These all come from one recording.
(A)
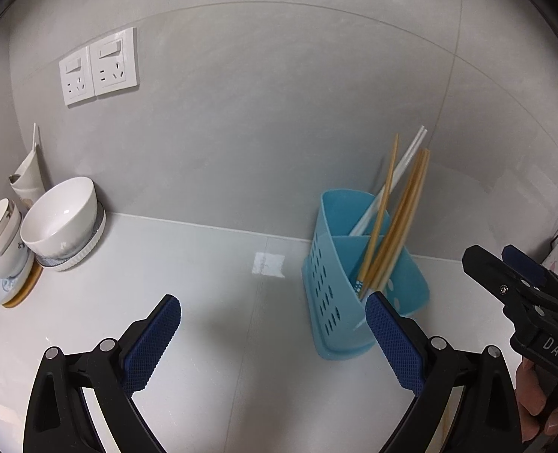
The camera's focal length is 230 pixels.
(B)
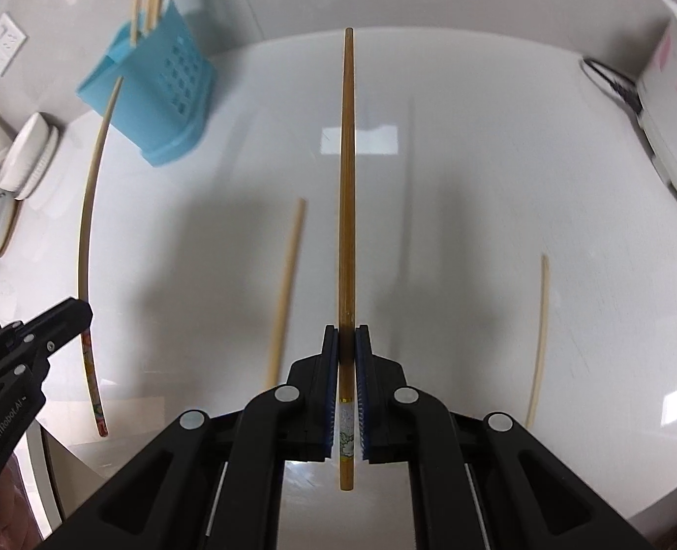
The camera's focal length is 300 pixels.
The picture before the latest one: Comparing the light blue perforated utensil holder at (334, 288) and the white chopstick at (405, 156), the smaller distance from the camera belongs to the light blue perforated utensil holder.
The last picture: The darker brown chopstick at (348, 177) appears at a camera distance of thirteen centimetres.
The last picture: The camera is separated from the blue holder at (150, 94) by nineteen centimetres.
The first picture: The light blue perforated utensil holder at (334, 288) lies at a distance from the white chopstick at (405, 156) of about seventeen centimetres.
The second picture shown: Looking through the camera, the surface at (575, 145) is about nineteen centimetres away.
